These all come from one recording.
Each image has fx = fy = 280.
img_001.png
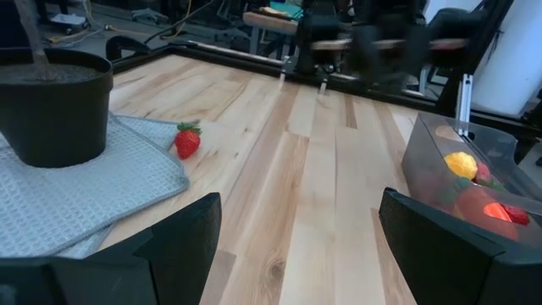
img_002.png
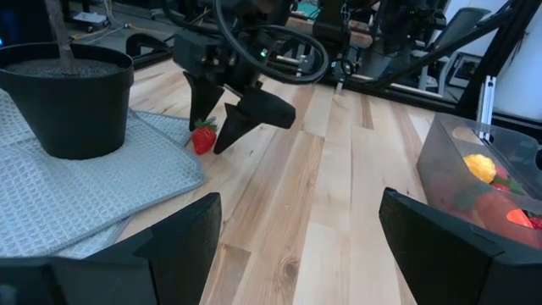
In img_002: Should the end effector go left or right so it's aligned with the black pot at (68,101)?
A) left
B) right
A
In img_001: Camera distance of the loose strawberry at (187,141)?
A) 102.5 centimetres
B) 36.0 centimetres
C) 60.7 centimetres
B
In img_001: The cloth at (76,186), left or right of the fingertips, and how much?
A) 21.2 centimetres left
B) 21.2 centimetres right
A
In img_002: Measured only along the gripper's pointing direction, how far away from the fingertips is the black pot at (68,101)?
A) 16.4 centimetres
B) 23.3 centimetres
A
